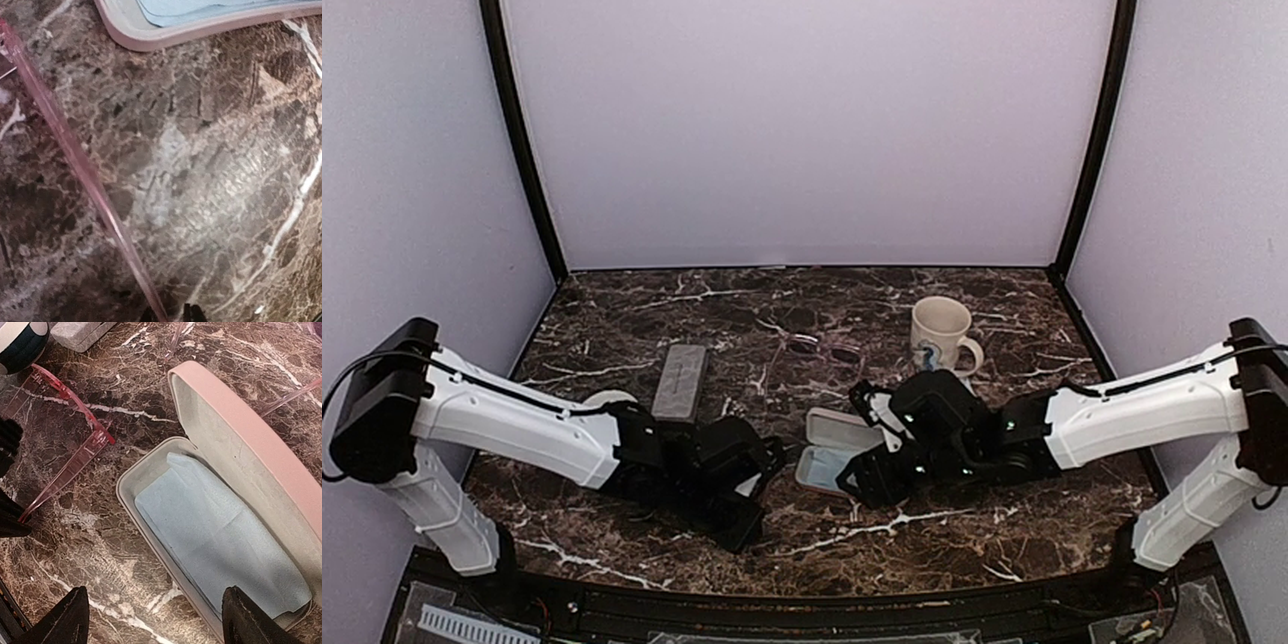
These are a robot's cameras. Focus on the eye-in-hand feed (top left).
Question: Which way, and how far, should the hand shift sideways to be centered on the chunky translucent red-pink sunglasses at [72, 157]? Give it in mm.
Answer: left by 37 millimeters

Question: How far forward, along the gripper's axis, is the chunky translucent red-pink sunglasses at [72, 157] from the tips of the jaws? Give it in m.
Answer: 0.025 meters

